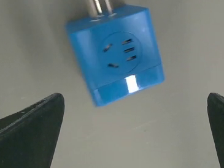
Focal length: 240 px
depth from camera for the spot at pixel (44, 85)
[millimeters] 229 mm from the camera.
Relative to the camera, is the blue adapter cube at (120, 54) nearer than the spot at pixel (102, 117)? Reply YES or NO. YES
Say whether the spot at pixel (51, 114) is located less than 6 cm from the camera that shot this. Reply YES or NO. NO
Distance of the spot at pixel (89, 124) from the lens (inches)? Somewhere near 10.0 in.
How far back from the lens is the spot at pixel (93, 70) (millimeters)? Close to 172 mm.
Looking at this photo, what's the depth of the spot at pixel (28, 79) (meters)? I'd say 0.224 m.
